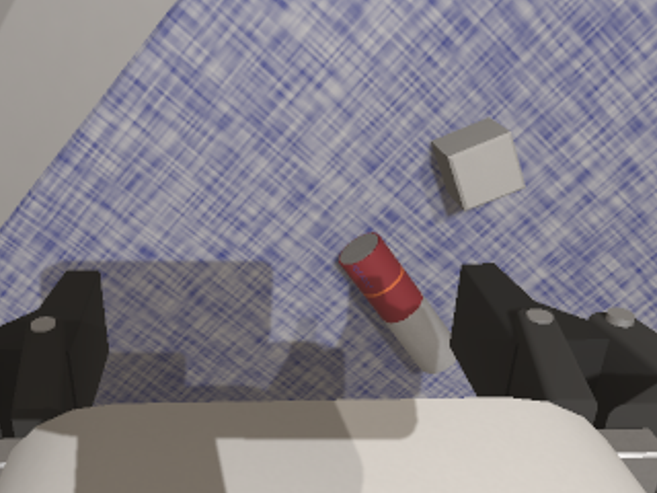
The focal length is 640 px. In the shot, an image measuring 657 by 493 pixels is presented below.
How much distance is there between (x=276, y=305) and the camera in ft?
0.980

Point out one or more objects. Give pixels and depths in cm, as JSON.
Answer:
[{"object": "battery", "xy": [399, 302], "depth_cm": 28.3}, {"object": "block", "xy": [479, 163], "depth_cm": 25.6}]

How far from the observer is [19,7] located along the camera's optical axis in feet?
3.454

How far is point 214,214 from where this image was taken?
0.902ft

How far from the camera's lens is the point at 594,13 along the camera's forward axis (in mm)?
264

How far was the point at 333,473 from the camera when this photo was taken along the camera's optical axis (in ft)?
0.255

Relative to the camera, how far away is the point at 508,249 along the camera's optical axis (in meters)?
0.303

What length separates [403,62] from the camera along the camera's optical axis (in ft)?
0.854

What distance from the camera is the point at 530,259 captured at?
30.7 centimetres

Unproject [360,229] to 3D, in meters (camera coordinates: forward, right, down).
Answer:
(0.288, 0.013, -0.008)
